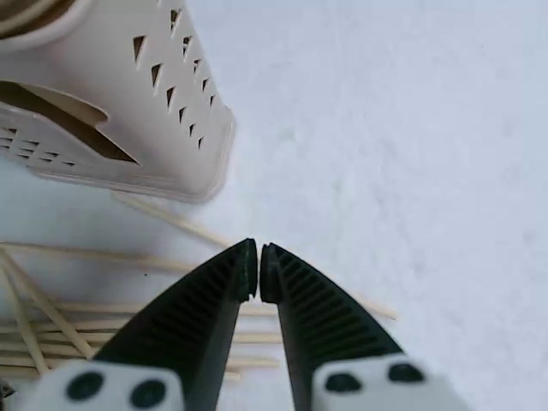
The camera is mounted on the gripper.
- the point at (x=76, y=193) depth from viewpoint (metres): 0.277
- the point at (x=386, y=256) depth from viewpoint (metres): 0.245
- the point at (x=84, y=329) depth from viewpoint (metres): 0.246
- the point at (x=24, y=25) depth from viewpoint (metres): 0.100
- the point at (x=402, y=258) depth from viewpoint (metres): 0.244
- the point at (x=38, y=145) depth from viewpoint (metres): 0.208
